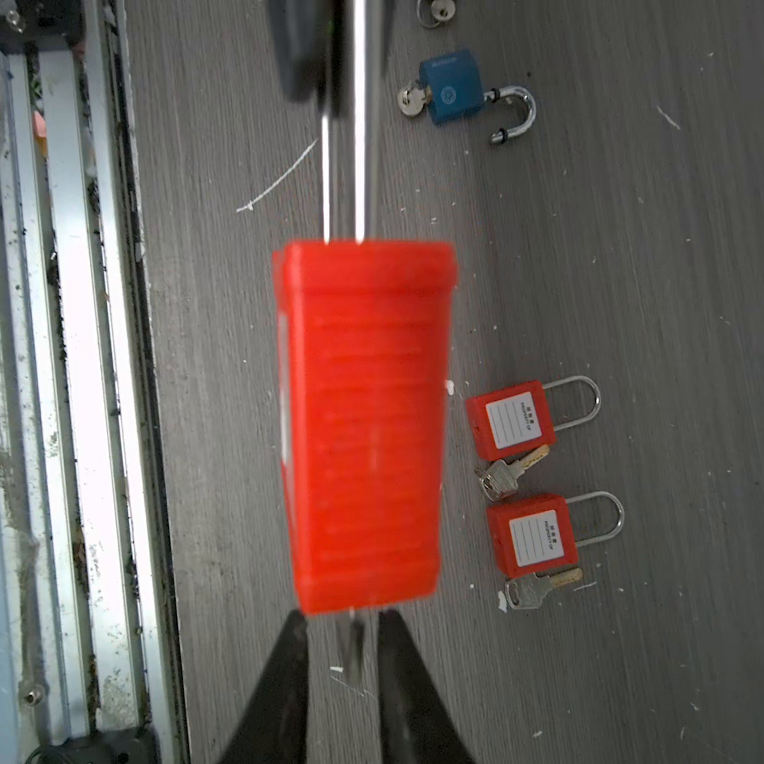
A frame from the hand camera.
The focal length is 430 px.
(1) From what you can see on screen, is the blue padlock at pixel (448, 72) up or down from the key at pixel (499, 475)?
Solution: up
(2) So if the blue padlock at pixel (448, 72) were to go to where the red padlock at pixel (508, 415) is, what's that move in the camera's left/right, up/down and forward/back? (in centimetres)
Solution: 3.4 to the right, 21.3 down and 1.6 back
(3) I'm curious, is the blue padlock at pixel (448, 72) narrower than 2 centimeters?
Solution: No
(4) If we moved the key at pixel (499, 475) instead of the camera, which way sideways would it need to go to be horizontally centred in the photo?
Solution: left
